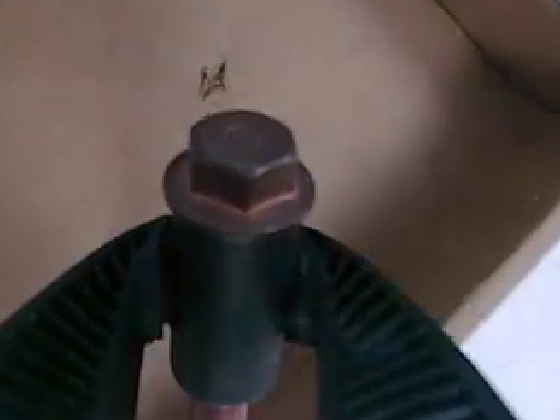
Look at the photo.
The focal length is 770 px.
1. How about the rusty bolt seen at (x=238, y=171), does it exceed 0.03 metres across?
no
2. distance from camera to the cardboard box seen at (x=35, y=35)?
The camera is 7.7 inches from the cardboard box seen at (x=35, y=35).
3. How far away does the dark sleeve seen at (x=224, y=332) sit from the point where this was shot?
4.5 inches, roughly.
